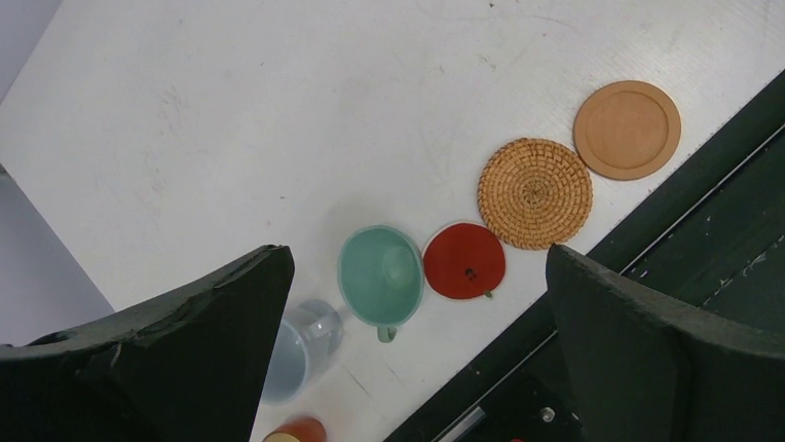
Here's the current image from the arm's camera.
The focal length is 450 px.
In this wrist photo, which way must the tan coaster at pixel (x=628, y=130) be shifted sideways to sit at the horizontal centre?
left

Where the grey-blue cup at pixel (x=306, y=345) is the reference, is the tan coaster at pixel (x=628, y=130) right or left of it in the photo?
right

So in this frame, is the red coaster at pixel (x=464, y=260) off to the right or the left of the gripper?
right

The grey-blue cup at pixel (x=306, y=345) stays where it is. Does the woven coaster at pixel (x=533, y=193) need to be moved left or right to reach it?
left

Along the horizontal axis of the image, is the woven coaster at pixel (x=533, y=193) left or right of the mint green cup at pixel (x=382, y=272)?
right

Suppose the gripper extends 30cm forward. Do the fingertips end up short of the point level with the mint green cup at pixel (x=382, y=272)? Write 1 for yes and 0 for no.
0

